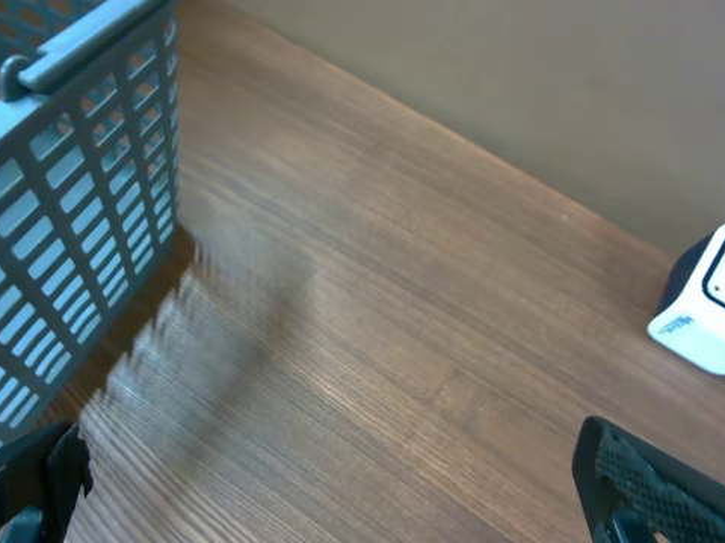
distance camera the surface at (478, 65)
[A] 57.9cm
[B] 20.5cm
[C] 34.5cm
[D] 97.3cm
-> A
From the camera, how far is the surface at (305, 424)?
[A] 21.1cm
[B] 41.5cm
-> B
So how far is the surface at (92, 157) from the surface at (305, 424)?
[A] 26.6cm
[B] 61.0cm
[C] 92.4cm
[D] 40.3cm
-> A
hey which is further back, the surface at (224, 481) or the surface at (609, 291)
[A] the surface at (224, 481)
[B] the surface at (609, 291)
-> B
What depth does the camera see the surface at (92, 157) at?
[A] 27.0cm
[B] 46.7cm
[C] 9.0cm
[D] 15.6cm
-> A
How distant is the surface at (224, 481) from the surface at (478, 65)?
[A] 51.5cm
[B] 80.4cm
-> A
